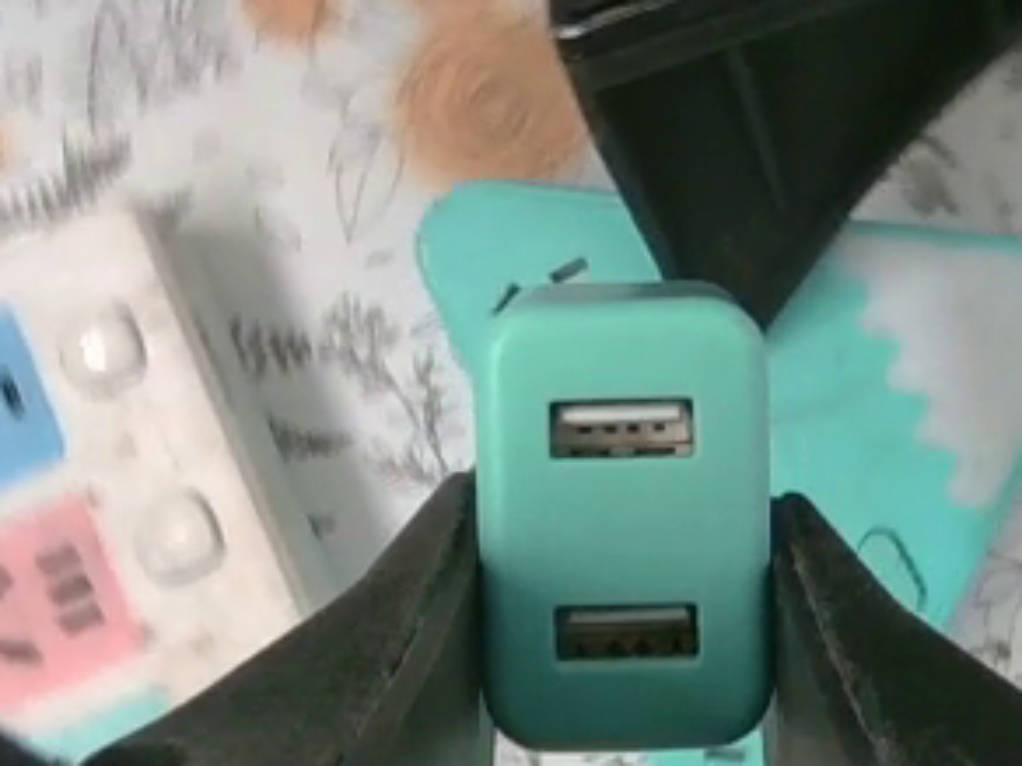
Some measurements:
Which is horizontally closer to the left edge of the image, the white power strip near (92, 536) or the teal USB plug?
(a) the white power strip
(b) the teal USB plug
(a)
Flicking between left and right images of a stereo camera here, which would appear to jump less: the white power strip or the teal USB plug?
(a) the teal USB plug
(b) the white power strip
(b)
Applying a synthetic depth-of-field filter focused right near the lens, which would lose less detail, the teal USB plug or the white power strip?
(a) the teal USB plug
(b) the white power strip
(a)
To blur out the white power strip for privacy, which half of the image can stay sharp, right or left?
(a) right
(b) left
(a)
